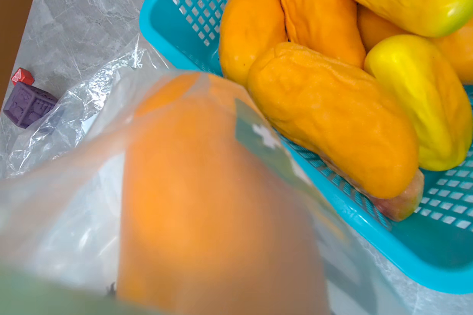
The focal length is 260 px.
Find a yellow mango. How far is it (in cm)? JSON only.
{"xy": [408, 64], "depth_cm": 19.9}
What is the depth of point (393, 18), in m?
0.210
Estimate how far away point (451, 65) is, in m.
0.224
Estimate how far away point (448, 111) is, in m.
0.208
